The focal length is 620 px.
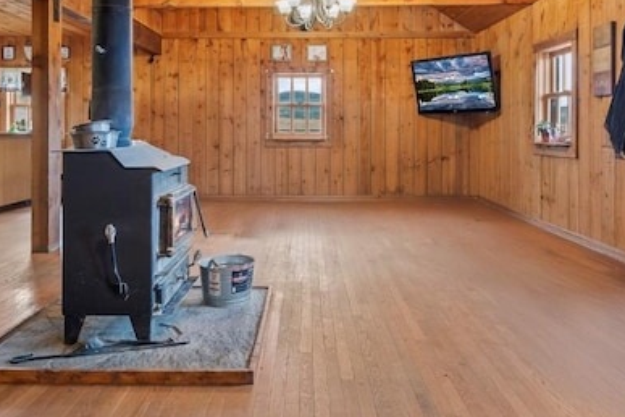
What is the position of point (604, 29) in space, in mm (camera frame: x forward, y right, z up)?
(5275, 2418, 1483)

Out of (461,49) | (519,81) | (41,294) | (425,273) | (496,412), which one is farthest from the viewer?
(461,49)

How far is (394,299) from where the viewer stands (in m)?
3.85

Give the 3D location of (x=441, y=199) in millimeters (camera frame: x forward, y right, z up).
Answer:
(9421, 1917, 137)

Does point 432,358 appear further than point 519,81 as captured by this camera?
No

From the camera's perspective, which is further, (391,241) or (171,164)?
(391,241)

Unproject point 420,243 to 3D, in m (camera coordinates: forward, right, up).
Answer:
(5.82, 0.99, -0.32)

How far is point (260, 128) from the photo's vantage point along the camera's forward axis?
9.46m

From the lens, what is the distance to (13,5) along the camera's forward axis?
22.6 ft

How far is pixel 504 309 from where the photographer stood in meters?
3.66

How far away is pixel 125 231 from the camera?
2.72 metres

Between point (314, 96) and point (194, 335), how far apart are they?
22.8ft

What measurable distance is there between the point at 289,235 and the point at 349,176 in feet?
11.5

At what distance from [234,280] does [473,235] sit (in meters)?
3.45

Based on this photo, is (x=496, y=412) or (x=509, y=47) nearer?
(x=496, y=412)

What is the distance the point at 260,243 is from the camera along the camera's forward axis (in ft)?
19.0

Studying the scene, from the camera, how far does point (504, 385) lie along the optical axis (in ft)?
8.43

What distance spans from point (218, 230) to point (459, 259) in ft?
8.49

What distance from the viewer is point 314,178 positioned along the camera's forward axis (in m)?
9.56

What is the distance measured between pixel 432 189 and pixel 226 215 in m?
3.54

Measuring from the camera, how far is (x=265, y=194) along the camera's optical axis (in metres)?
9.53

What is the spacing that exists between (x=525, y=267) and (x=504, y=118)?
150 inches

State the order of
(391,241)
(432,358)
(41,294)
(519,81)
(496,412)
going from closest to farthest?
(496,412) → (432,358) → (41,294) → (391,241) → (519,81)
